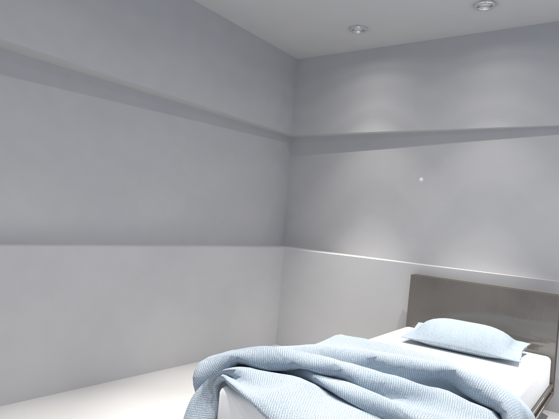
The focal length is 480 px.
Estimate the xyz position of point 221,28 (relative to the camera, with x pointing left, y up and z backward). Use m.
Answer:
(0.46, 1.45, -3.88)

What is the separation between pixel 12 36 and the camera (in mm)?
2593

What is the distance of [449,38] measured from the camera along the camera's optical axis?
3.91 metres

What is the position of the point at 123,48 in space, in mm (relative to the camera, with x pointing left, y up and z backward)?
(1015, 1047, -3154)

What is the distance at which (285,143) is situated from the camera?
4.82 meters

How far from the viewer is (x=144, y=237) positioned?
3.54 m

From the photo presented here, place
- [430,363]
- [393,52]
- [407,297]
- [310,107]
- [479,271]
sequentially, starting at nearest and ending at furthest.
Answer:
[430,363]
[479,271]
[407,297]
[393,52]
[310,107]

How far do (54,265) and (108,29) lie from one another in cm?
151

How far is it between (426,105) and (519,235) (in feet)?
4.14

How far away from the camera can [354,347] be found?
2791mm

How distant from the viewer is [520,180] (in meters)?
3.59

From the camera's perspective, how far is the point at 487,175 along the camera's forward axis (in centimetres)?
373

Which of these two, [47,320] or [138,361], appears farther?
[138,361]

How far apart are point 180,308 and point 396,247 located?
6.12 feet

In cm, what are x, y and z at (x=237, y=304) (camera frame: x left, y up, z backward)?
(36, -81, -409)

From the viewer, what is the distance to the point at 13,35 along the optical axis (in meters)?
2.60

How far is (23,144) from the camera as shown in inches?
111

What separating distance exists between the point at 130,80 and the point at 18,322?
64.7 inches

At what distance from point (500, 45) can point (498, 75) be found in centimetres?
23

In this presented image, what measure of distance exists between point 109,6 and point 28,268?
169 cm

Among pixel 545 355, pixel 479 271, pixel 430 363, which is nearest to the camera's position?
pixel 430 363

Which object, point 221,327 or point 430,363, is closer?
point 430,363

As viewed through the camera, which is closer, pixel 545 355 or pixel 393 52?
pixel 545 355
